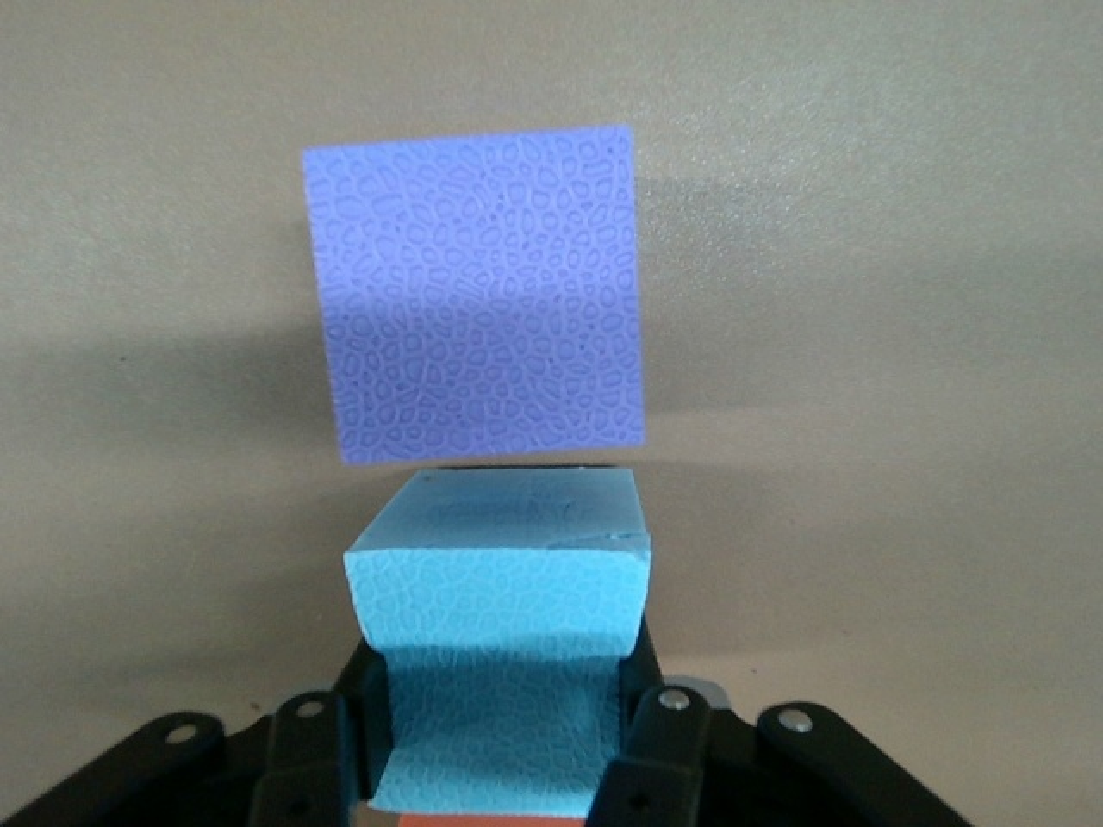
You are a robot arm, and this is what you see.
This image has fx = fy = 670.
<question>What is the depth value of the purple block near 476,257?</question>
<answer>14.5 cm</answer>
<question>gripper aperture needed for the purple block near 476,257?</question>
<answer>7.0 cm</answer>
